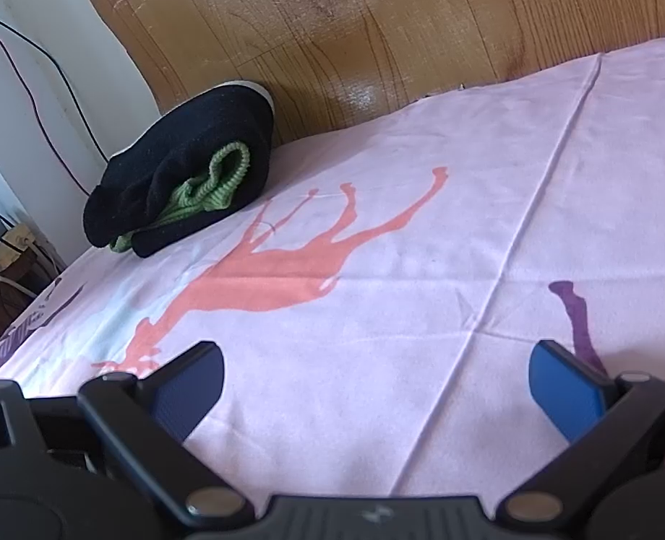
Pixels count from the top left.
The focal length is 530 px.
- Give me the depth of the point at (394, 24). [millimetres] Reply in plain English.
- The z-distance from the camera to the point at (394, 24) is 392 millimetres.
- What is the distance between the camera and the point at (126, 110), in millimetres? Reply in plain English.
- In camera coordinates, the point at (126, 110) has a depth of 642 millimetres.
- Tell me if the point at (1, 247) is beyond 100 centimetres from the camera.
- no
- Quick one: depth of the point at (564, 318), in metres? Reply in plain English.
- The point at (564, 318) sits 0.158 metres from the camera.
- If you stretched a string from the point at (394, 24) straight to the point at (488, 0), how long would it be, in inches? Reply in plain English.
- Measured point to point, the point at (394, 24) and the point at (488, 0) are 3.3 inches apart.
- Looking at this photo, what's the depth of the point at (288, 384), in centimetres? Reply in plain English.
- In this image, the depth of the point at (288, 384) is roughly 21.5 centimetres.
